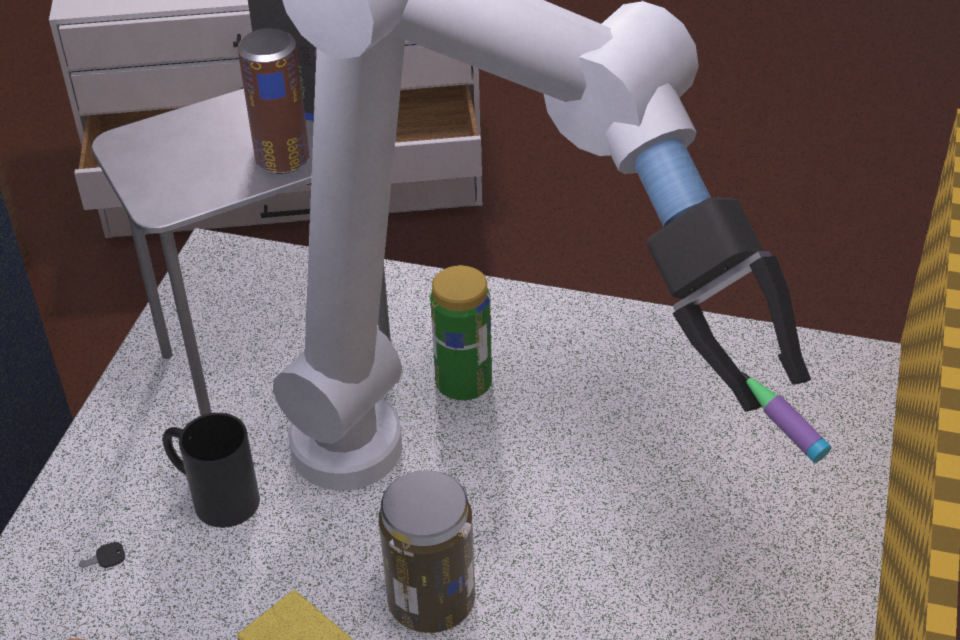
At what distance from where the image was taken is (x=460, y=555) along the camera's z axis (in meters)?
1.32

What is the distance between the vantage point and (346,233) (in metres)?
1.28

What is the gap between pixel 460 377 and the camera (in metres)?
1.57

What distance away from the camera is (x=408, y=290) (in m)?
1.74

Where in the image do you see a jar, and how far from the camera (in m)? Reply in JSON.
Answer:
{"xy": [427, 551], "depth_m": 1.299}

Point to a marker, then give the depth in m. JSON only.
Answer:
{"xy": [790, 421], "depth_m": 1.110}

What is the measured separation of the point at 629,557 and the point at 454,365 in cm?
28.0

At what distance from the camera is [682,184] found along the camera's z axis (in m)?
1.15

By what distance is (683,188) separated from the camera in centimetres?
115.1

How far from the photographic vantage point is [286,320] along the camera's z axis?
1.71 meters

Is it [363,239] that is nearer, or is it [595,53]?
[595,53]

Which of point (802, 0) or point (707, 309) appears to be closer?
point (707, 309)

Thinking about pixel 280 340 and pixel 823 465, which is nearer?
pixel 823 465

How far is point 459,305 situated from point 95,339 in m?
1.58

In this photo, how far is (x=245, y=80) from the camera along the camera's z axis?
1.34 meters

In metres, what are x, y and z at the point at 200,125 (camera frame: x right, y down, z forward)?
(-0.280, -0.195, 1.472)

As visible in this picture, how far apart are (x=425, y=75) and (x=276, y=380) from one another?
1563 mm

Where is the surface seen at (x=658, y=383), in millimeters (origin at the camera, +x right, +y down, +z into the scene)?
(197, 70, 1619)

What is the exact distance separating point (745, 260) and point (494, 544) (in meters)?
0.47
